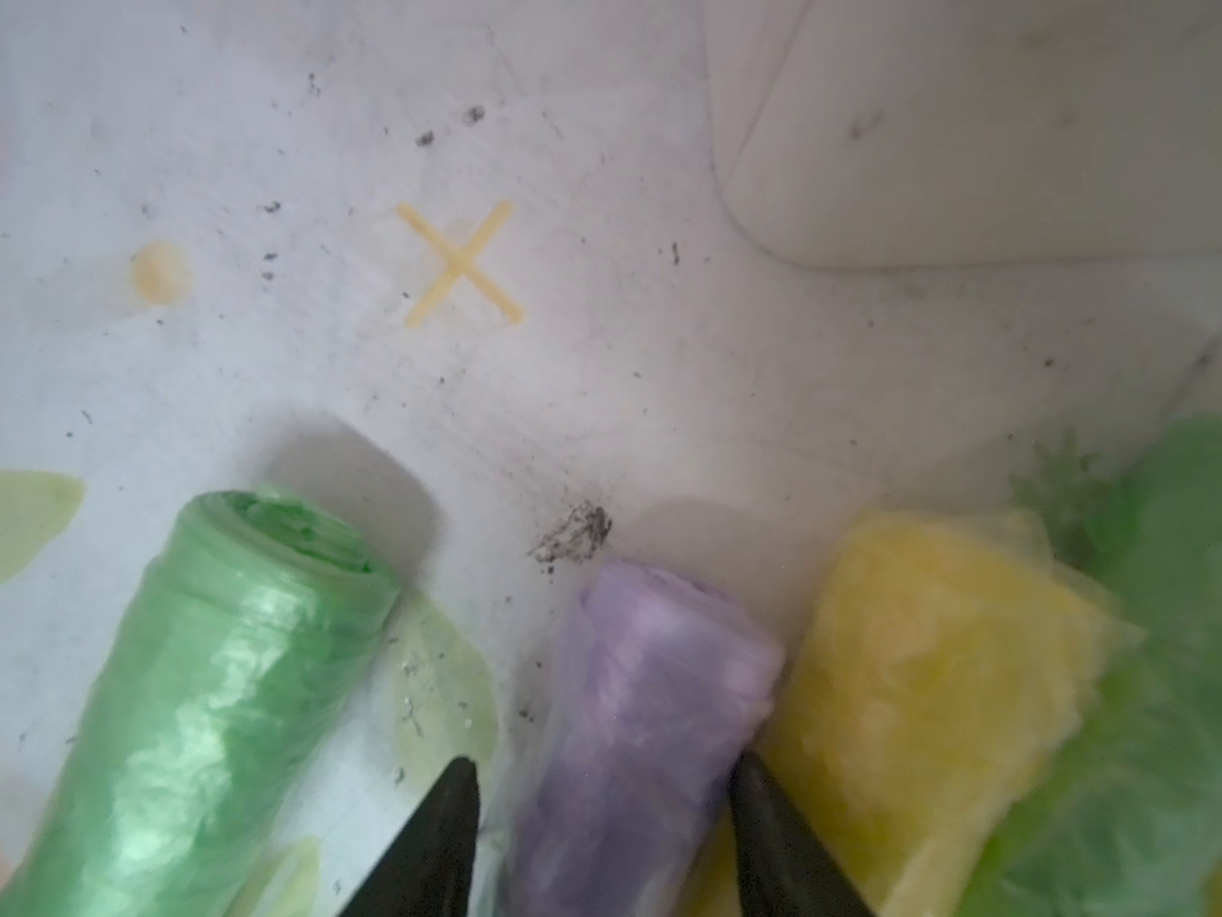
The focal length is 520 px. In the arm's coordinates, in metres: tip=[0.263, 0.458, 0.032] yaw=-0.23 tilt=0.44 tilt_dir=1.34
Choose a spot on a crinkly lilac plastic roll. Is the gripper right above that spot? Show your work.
Crinkly lilac plastic roll: pixel (643, 701)
Where the gripper would land: (604, 777)
Offset right in the image ≈ 0.006 m
Offset up in the image ≈ 0.019 m
Image right, in the arm's axes = (cos(yaw), sin(yaw)) = (cos(-0.23), sin(-0.23)) = (0.974, -0.228)
Image up, in the arm's axes = (-sin(yaw), cos(yaw)) = (0.228, 0.974)
Move = offset right × image right + offset up × image up = 0.006 × (0.974, -0.228) + 0.019 × (0.228, 0.974) = (0.010, 0.017) m
New position = tip + move = (0.263, 0.458) + (0.010, 0.017) = (0.273, 0.475) m
Length of the move = √(0.010² + 0.017²) = 0.01972 m
Lined up (within 0.02 m)? 0.01972 < 0.02, so yes
